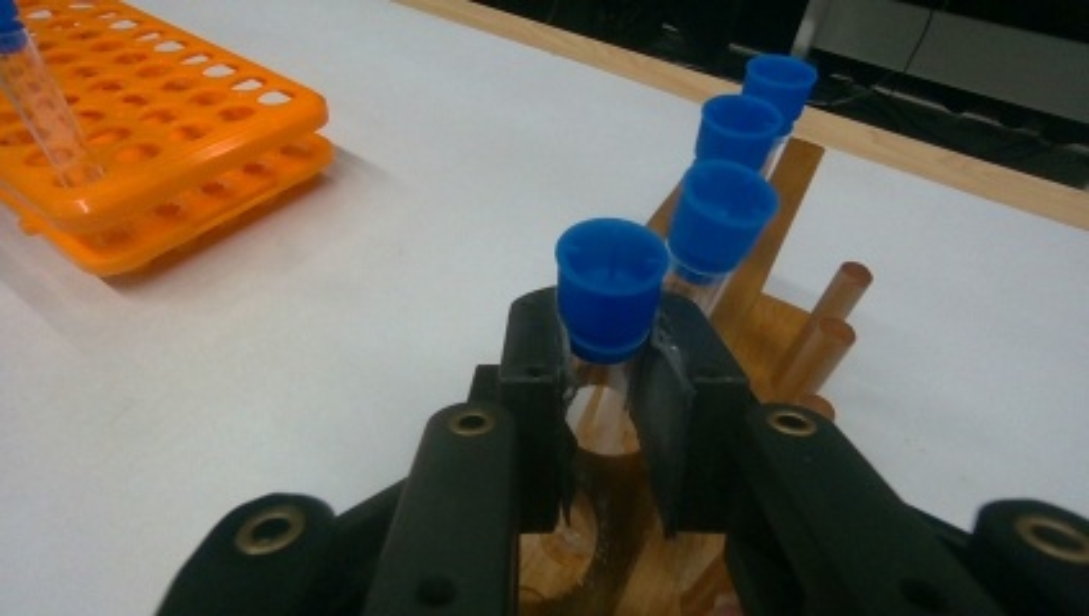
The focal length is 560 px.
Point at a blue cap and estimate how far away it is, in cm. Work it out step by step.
Pixel: (609, 250)
Opposite edges: (611, 219), (611, 363)
Span in the image = 363 − 219 = 144 px
Real span ≈ 2.1 cm
Distance from the camera = focal length × real span / span in the image = 560 × 2.1 / 144 = 8.2 cm
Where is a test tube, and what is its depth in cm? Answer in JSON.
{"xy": [29, 83], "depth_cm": 18.8}
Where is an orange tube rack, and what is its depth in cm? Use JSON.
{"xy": [199, 124], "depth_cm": 24.8}
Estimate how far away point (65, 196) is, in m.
0.205
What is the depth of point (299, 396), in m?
0.208
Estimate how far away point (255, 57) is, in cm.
40.6
